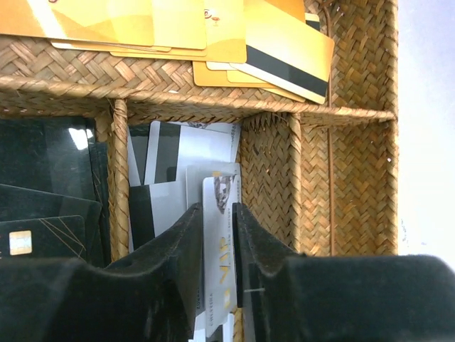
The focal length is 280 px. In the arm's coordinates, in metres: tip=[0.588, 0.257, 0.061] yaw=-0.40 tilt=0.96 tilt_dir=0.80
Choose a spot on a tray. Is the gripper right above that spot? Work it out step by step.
Tray: at (270, 164)
Going straight down, the gripper lands at: (202, 205)
Gap right in the image ≈ 0.032 m
Gap up in the image ≈ 0.024 m
Image right, in the arm's axes = (cos(yaw), sin(yaw)) = (cos(-0.40), sin(-0.40)) = (0.921, -0.389)
Image up, in the arm's axes = (-sin(yaw), cos(yaw)) = (0.389, 0.921)
Move = gap right · image right + gap up · image up = 0.032 · (0.921, -0.389) + 0.024 · (0.389, 0.921) = (0.039, 0.010) m
New position = tip + move = (0.588, 0.257) + (0.039, 0.010) = (0.627, 0.267) m
Length of the move = √(0.039² + 0.010²) = 0.040 m
Lined up (within 0.02 m)? 0.040 ≥ 0.02, so no
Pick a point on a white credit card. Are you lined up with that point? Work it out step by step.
White credit card: at (222, 235)
Going straight down, the gripper lands at: (202, 205)
Gap right in the image ≈ 0.013 m
Gap up in the image ≈ -0.020 m
Image right, in the arm's axes = (cos(yaw), sin(yaw)) = (cos(-0.40), sin(-0.40)) = (0.921, -0.389)
Image up, in the arm's axes = (-sin(yaw), cos(yaw)) = (0.389, 0.921)
Move = gap right · image right + gap up · image up = 0.013 · (0.921, -0.389) + (-0.020) · (0.389, 0.921) = (0.004, -0.023) m
New position = tip + move = (0.588, 0.257) + (0.004, -0.023) = (0.592, 0.234) m
Length of the move = √(0.004² + (-0.023)²) = 0.023 m
Lined up (within 0.02 m)? 0.023 ≥ 0.02, so no
